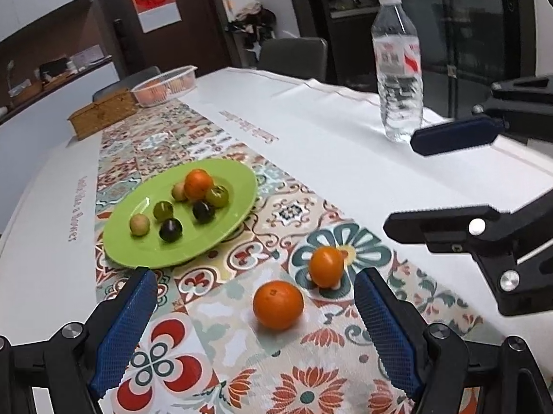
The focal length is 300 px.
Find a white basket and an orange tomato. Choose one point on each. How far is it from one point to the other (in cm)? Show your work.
White basket: pixel (171, 84), depth ≈ 95.5 cm
Orange tomato: pixel (279, 305), depth ≈ 20.6 cm
Difference across the image ≈ 54.7 cm
Depth difference = 95.5 − 20.6 = 74.9 cm
Straight-line distance = √(difference across the image² + depth difference²) = √(54.7² + 74.9²) = 92.7 cm
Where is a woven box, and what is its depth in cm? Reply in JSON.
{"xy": [117, 106], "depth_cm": 96.2}
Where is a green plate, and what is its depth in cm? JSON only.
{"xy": [130, 250], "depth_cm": 33.0}
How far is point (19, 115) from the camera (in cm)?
146.6
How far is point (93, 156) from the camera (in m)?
0.739
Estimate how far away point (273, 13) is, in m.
1.974
